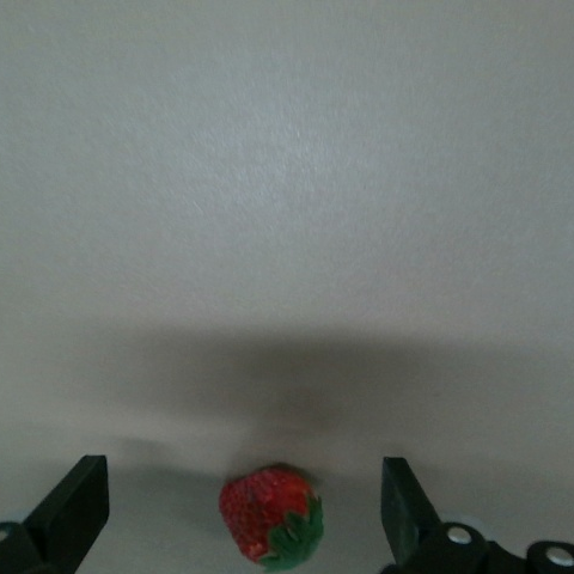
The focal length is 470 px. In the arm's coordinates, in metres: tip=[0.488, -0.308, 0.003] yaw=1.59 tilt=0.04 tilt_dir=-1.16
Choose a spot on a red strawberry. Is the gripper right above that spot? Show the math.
Red strawberry: at (269, 507)
Where the gripper would land: (248, 457)
Offset right in the image: about 0.009 m
Offset up in the image: about -0.008 m
Image right, in the arm's axes = (cos(yaw), sin(yaw)) = (cos(1.59), sin(1.59)) = (-0.019, 1.000)
Image up, in the arm's axes = (-sin(yaw), cos(yaw)) = (-1.000, -0.019)
Move = offset right * image right + offset up * image up = 0.009 * (-0.019, 1.000) + (-0.008) * (-1.000, -0.019) = (0.008, 0.009) m
Goal = tip + move = (0.488, -0.308) + (0.008, 0.009) = (0.496, -0.299) m
Length of the move = sqrt(0.008^2 + 0.009^2) = 0.012 m
Lined up (within 0.02 m)? 0.012 < 0.02, so yes
